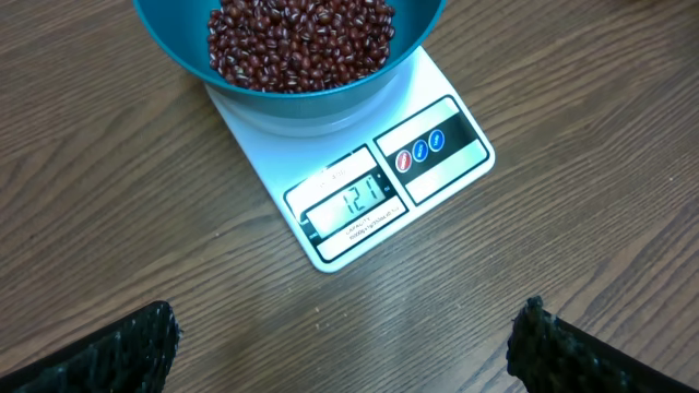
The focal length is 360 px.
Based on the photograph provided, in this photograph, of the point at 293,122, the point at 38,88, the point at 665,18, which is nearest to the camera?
the point at 293,122

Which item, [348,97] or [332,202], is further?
[332,202]

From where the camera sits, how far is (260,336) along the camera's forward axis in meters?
0.235

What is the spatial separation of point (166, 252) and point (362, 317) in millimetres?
142

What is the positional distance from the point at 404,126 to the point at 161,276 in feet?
0.648

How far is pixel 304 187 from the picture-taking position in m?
0.239

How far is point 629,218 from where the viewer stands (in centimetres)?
26.2

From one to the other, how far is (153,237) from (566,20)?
37.1 centimetres

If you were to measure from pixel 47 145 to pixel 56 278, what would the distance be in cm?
9.9

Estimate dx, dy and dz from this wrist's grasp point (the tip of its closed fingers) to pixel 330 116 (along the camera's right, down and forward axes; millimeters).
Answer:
(-12, -83, 121)

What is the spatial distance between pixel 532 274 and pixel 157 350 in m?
0.241

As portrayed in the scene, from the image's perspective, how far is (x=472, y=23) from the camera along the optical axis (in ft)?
0.966

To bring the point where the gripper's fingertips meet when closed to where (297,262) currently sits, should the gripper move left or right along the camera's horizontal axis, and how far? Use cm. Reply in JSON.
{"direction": "left", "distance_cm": 3.6}

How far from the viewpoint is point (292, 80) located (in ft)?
0.707

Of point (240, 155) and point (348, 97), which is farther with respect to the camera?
point (240, 155)

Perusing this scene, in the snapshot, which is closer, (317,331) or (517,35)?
(317,331)

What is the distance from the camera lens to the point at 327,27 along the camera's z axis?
22.4 cm

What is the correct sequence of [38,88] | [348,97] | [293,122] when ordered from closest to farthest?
[348,97], [293,122], [38,88]

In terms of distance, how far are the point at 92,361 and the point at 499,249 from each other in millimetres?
243

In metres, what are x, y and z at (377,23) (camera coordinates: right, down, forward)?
(0.017, -0.115, 0.234)

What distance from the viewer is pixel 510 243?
0.835 feet

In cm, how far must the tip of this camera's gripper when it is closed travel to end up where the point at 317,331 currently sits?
15.4

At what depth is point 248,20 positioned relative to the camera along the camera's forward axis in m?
0.230

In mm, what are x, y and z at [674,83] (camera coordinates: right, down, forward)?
(266, -94, 289)

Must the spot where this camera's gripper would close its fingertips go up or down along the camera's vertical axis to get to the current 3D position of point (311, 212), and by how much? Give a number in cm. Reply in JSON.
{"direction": "up", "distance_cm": 2.4}

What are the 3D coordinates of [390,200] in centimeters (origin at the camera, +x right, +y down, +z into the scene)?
(2.7, 0.2, 24.2)

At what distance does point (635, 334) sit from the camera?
9.58 inches
